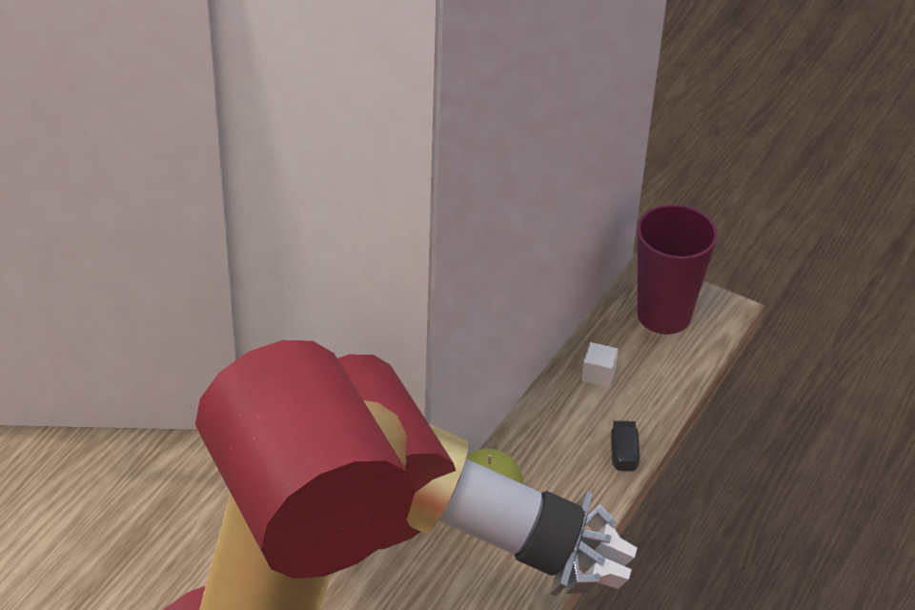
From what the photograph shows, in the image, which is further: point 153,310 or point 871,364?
point 871,364

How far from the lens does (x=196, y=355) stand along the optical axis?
1651 millimetres

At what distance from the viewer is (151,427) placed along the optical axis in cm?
171.9

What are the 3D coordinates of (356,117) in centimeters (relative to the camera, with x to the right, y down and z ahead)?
(-7.5, -14.0, 138.3)

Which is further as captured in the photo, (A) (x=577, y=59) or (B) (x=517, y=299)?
(B) (x=517, y=299)

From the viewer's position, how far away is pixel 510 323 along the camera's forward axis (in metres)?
1.656

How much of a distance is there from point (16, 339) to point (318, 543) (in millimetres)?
561

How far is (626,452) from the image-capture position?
5.562 ft

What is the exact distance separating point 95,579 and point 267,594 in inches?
16.42

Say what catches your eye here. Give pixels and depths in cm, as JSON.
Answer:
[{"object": "cup", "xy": [667, 274], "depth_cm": 176.3}, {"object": "block", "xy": [599, 364], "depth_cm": 176.1}]

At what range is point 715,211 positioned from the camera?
3.358m

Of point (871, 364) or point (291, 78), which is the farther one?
point (871, 364)

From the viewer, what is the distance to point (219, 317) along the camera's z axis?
5.305 ft

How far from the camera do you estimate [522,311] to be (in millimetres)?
1672

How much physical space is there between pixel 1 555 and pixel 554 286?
21.72 inches

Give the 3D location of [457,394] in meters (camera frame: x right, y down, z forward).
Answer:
(0.000, 0.077, 1.606)

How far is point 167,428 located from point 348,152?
0.427m

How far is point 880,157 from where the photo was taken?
3.479 m
